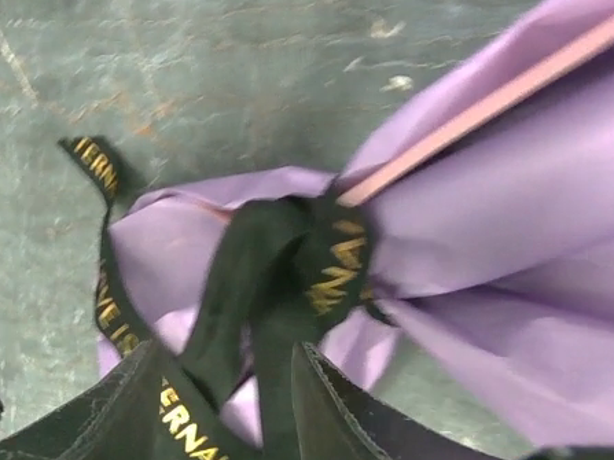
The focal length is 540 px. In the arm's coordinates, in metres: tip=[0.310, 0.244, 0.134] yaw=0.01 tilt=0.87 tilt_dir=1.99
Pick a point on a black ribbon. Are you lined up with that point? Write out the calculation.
Black ribbon: pixel (286, 279)
Going straight down, the gripper lands at: (278, 331)
Gap right in the picture ≈ 0.007 m
Gap up in the picture ≈ 0.020 m
Picture right, in the arm's axes = (cos(yaw), sin(yaw)) = (cos(0.01), sin(0.01)) = (1.000, 0.010)
Picture up, in the arm's axes = (-sin(yaw), cos(yaw)) = (-0.010, 1.000)
Move = gap right × picture right + gap up × picture up = 0.007 × (1.000, 0.010) + 0.020 × (-0.010, 1.000) = (0.007, 0.020) m
Target = tip + move = (0.310, 0.244) + (0.007, 0.020) = (0.317, 0.264) m
Length of the move = √(0.007² + 0.020²) = 0.021 m
Lined up (within 0.02 m)? 0.021 ≥ 0.02, so no
